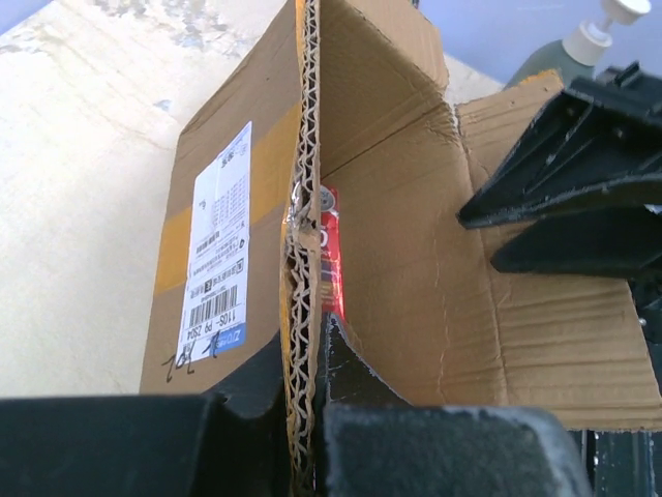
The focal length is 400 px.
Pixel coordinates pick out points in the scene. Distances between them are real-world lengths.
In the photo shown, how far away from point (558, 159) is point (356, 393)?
0.170 meters

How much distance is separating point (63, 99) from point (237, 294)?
0.373m

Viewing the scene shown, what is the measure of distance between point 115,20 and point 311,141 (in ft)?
1.704

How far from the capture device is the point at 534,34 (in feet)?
2.013

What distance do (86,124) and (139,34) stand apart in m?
0.150

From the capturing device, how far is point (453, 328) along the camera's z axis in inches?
11.05

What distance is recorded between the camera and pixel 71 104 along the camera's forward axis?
16.29 inches

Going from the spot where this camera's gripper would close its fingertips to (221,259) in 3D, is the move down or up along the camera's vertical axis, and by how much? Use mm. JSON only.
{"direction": "up", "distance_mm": 20}

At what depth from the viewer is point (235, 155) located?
23.7 centimetres

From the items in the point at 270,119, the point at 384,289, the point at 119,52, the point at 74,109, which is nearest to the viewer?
the point at 270,119

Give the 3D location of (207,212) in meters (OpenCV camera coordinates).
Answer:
(-0.081, -0.024, 0.250)

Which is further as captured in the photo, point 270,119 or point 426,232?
point 426,232

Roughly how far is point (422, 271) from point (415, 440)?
0.935ft

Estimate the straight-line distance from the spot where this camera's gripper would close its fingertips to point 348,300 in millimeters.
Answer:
207

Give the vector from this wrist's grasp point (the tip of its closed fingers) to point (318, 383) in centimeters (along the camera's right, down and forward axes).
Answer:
(0.4, 0.2, -6.7)

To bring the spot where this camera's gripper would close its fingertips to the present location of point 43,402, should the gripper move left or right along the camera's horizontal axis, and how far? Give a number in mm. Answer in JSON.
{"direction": "left", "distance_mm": 16}

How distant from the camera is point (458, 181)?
0.304 metres

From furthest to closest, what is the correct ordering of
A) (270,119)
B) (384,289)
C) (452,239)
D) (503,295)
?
(384,289), (452,239), (503,295), (270,119)

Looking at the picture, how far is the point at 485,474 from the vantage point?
29 mm

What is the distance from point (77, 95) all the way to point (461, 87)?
0.508m

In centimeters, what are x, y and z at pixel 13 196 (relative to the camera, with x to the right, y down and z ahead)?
(-29.1, -5.0, 35.8)

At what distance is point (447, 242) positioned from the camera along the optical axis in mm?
301

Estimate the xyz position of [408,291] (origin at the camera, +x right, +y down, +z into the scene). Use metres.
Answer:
(0.055, 0.031, 0.315)

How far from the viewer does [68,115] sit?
1.336ft

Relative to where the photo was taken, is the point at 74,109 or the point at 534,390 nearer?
the point at 534,390

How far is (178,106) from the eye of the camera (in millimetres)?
450

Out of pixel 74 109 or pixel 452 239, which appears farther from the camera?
pixel 74 109
